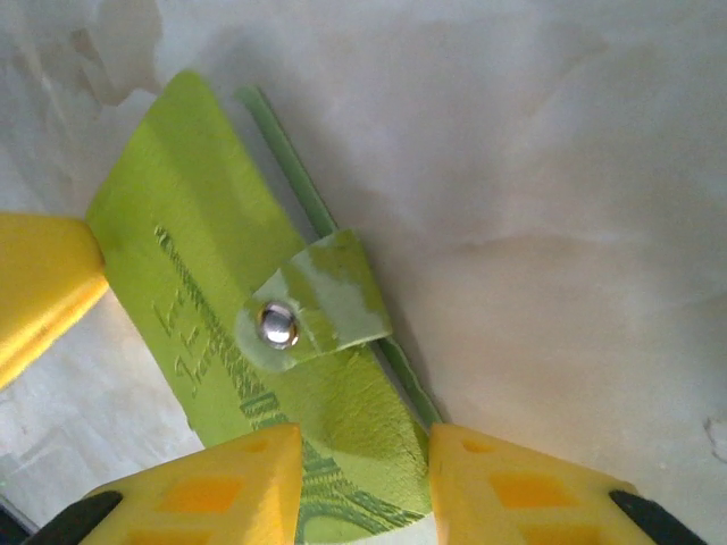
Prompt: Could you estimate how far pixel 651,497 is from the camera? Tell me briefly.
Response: I'd say 3.2 inches.

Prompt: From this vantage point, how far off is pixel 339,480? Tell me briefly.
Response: I'd say 3.9 inches.

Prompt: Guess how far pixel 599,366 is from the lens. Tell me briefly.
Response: It's 3.1 inches away.

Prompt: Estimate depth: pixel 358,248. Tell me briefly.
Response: Estimated at 3.5 inches.

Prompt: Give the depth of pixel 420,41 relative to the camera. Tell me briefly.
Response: Roughly 3.1 inches from the viewpoint.

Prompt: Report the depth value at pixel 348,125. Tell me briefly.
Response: It's 3.5 inches away.

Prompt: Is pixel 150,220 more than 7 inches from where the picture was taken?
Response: no

